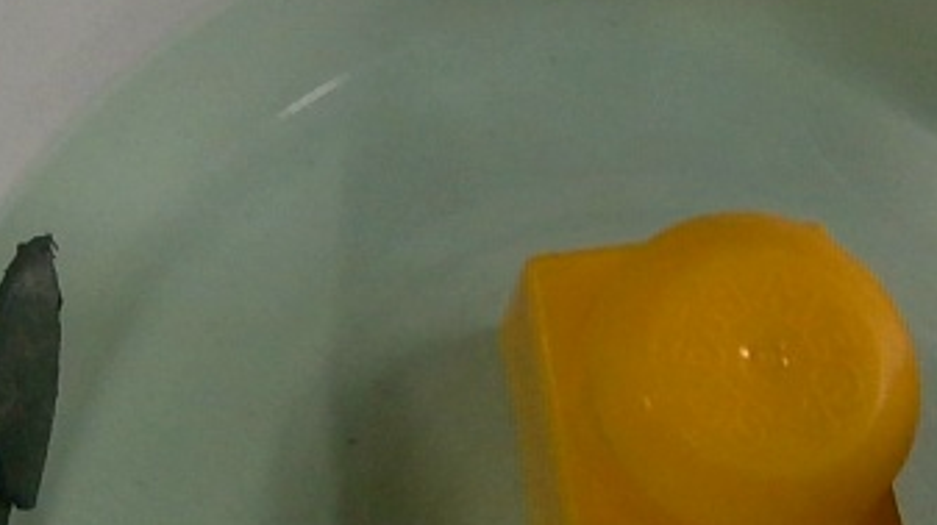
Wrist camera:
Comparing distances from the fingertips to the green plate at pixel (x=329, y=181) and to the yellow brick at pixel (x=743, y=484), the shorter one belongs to the yellow brick.
